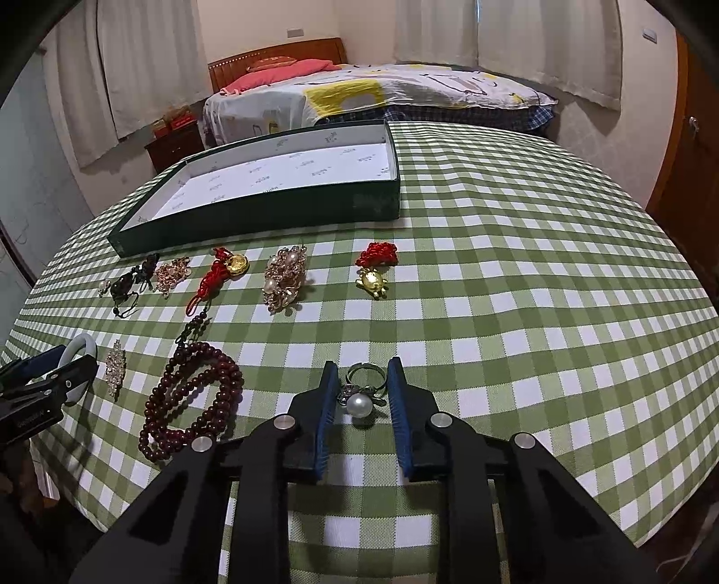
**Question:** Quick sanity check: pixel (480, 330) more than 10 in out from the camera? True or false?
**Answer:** false

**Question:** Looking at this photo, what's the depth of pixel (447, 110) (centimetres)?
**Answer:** 70.6 cm

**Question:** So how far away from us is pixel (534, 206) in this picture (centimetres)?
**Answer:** 21.7 cm

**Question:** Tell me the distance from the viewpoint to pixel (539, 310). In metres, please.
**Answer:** 0.142 m

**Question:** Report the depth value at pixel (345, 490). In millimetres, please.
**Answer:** 94 mm

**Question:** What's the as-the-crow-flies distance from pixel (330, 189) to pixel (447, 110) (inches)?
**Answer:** 31.5 in

